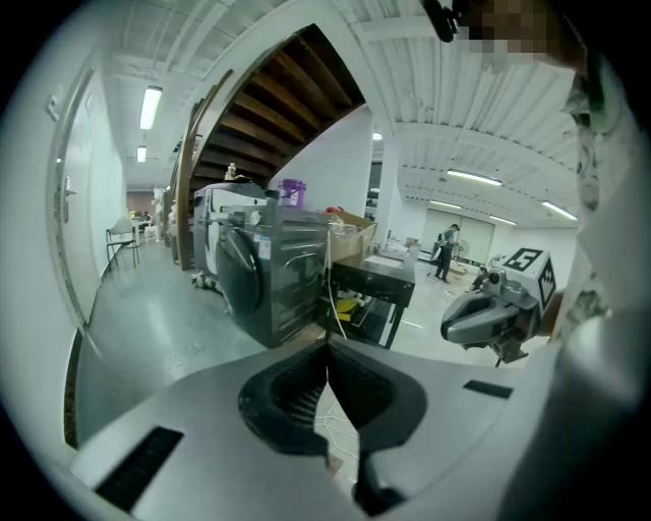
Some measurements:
Does the point at (255, 230) lie beyond 30 centimetres of the camera?
yes
farther from camera: the point at (218, 311) or the point at (422, 217)? Reply in plain English.
In terms of distance to the camera, between the point at (218, 311) and the point at (422, 217) the larger belongs to the point at (422, 217).
Tell me the distance from the camera to the point at (269, 270). Round it. Reply in plain English.
In camera coordinates, the point at (269, 270) has a depth of 74 centimetres.
